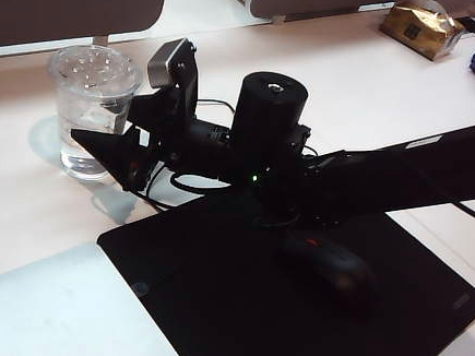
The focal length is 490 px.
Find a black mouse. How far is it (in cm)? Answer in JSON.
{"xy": [344, 275], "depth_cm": 50.8}
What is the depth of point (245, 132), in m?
0.466
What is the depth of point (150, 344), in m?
0.423
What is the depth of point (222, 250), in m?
0.534
